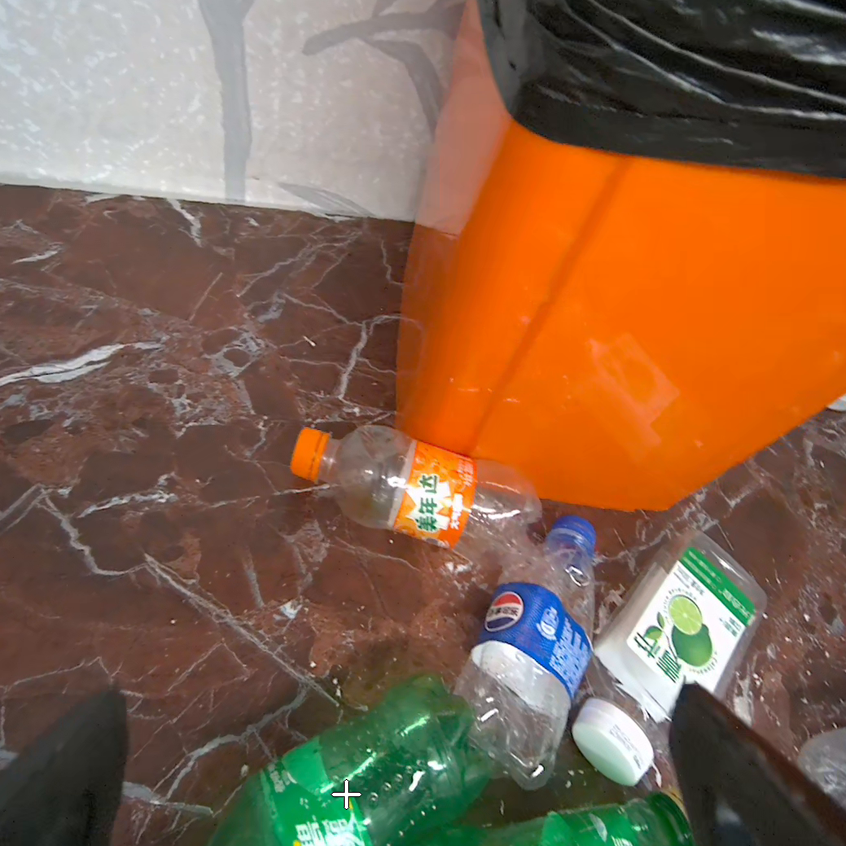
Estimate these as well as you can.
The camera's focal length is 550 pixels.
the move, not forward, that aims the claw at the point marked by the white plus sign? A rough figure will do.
1 inch left / 6 inches down.

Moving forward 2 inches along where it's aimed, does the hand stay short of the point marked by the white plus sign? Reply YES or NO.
YES.

